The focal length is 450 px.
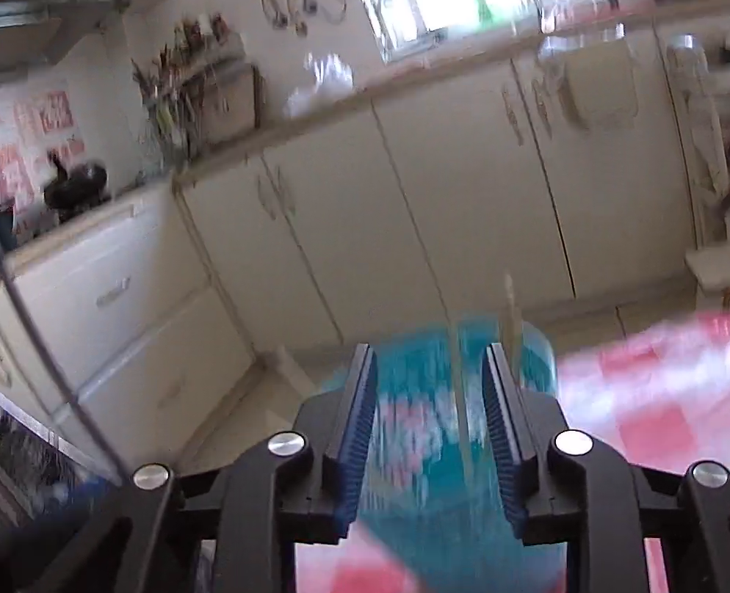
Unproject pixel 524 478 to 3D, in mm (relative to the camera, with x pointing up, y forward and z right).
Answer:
(-34, 74, 28)

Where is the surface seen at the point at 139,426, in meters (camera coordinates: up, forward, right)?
(-0.375, 1.128, -0.643)

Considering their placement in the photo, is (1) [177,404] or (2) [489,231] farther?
(1) [177,404]

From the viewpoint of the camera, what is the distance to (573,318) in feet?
3.945

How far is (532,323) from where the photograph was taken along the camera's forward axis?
1.250 meters

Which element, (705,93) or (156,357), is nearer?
(705,93)

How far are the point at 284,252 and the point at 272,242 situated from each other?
5.0 centimetres

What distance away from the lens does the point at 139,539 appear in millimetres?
61

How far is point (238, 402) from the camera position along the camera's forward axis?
1.528 meters

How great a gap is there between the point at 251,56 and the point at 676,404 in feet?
6.131

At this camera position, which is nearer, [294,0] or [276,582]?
[276,582]

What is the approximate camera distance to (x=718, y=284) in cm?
64.0

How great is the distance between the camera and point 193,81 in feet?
5.414

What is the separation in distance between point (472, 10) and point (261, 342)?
144.0cm

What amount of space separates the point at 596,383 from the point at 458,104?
2.779 feet

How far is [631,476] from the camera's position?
0.215ft

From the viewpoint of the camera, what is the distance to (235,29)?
1.602 m
